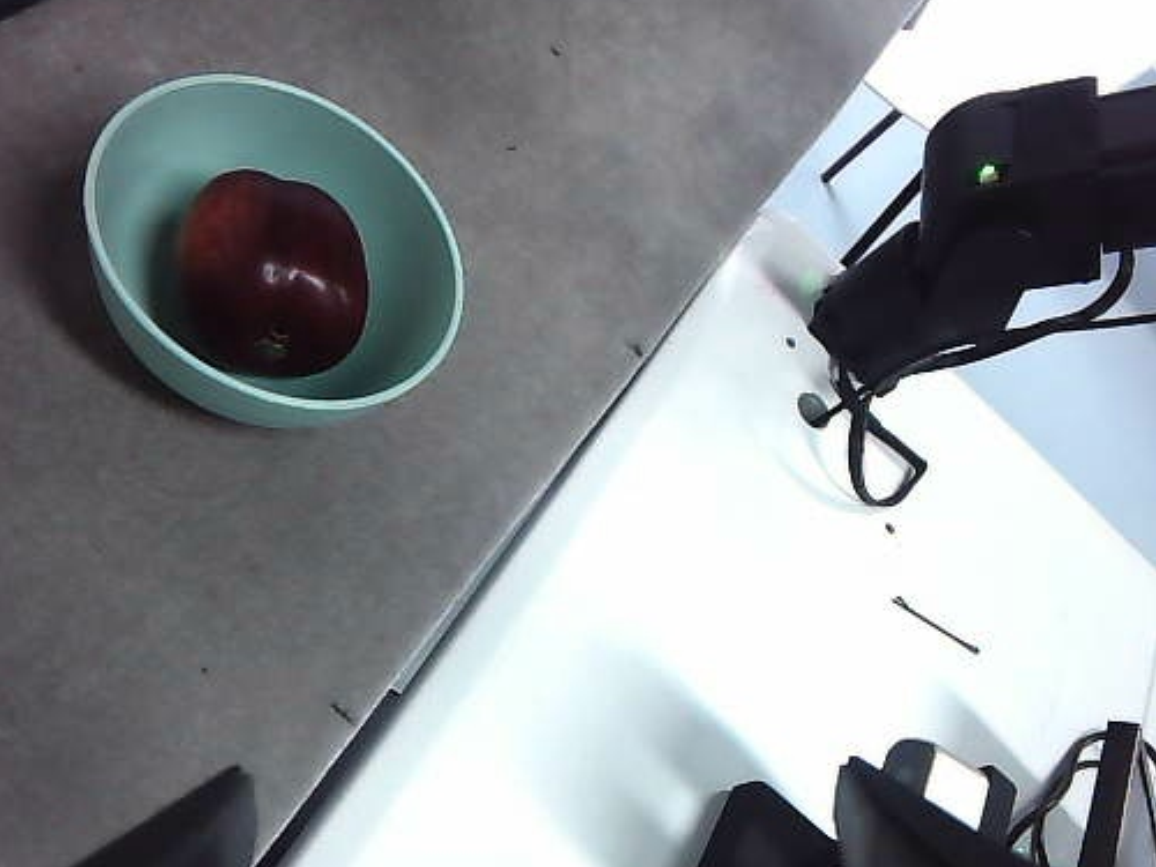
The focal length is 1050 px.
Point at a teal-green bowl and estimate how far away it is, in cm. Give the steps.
Pixel: (195, 128)
Edge pixels: (229, 74), (317, 424)
Size in pixels = sqrt((317 - 229)^2 + (424 - 74)^2) = 361 px
True size: about 12.5 cm
Depth = focal length * true size / size in pixels = 1050 * 12.5 / 361 = 36.4 cm
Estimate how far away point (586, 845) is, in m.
0.37
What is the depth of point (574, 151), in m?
0.50
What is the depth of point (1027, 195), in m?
0.41
